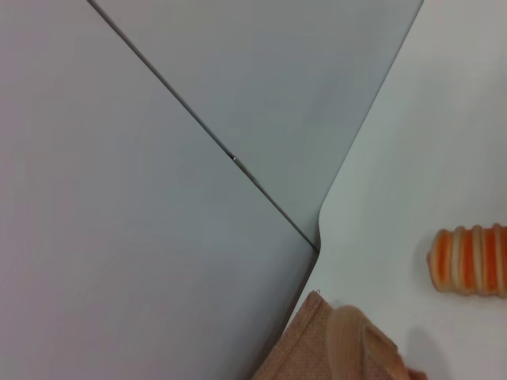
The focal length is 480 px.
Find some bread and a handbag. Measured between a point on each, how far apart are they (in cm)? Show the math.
Bread: pixel (468, 261), depth ≈ 36.6 cm
Handbag: pixel (306, 344), depth ≈ 42.9 cm
Gap across the image ≈ 14.1 cm
Depth gap = 42.9 - 36.6 = 6.3 cm
Distance = sqrt(gap across the image^2 + depth gap^2) = sqrt(14.1^2 + 6.3^2) = 15.4 cm
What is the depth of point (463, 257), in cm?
36.9
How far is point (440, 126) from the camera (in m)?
0.49
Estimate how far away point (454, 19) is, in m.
0.55
